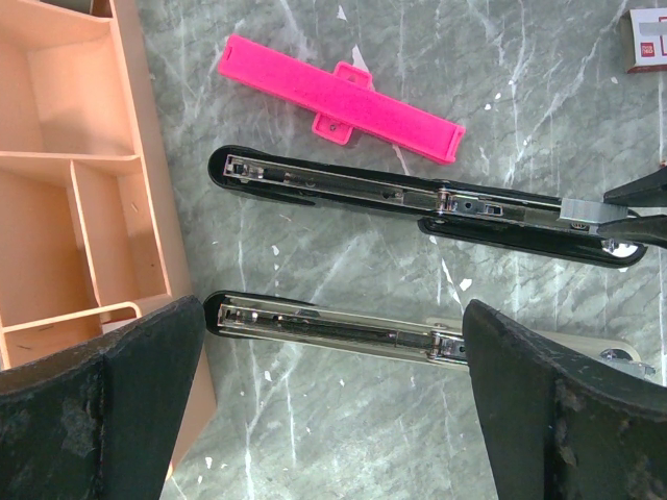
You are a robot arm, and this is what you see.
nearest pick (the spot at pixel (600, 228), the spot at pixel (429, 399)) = The spot at pixel (600, 228).
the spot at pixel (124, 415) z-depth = 3.9 inches.
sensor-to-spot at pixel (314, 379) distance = 11.7 inches.
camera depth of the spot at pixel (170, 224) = 11.0 inches.
